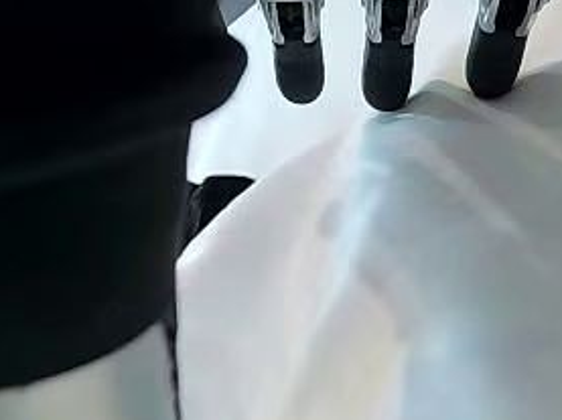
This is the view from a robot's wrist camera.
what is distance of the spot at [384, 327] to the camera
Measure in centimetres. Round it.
16 centimetres
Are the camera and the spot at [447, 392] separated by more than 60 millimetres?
Yes
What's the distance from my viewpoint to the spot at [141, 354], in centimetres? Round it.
7 centimetres
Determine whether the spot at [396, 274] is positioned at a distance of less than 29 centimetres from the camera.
Yes
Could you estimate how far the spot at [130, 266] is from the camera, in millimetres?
66 millimetres
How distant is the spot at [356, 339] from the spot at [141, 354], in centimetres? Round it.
10 centimetres
